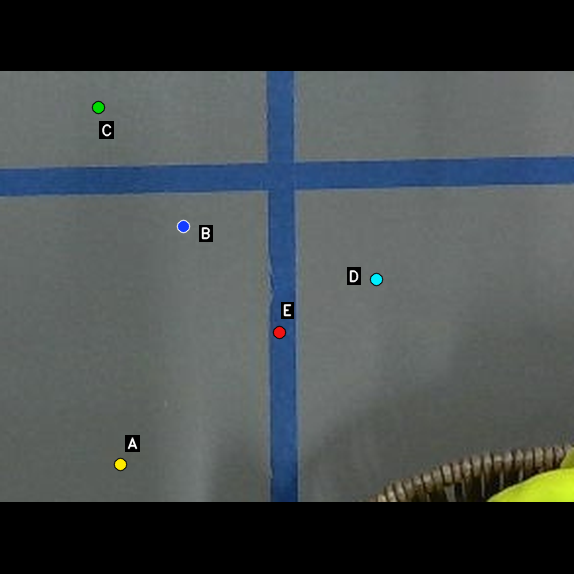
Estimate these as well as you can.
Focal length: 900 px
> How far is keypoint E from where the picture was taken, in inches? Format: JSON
{"answer_in": 13.1}
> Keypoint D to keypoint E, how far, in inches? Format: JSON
{"answer_in": 1.6}
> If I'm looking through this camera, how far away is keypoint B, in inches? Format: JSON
{"answer_in": 13.1}
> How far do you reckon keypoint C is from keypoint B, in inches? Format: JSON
{"answer_in": 2.1}
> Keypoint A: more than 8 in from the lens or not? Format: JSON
{"answer": true}
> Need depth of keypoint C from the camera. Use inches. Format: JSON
{"answer_in": 13.1}
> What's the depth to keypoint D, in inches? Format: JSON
{"answer_in": 13.2}
